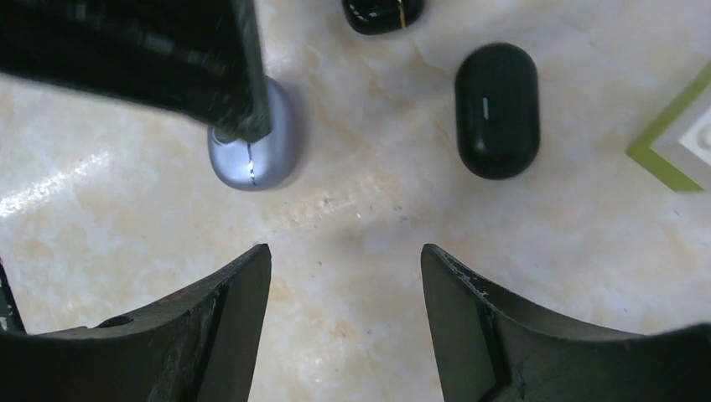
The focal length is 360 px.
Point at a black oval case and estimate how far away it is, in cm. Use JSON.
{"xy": [497, 110], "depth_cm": 17.0}
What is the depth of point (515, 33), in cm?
19.0
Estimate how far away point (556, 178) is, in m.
0.19
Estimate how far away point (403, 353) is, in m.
0.20
